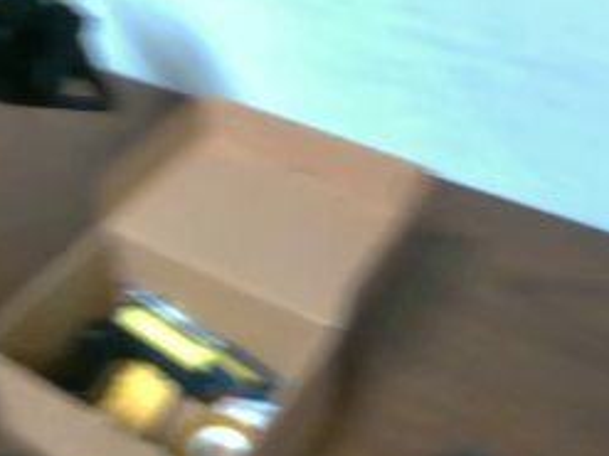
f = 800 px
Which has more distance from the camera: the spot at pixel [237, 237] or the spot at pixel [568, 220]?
the spot at pixel [568, 220]
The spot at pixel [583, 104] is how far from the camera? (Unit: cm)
68.8 cm
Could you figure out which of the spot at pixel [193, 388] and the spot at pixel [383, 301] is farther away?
the spot at pixel [383, 301]
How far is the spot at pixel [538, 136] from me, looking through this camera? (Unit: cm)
72.5 cm
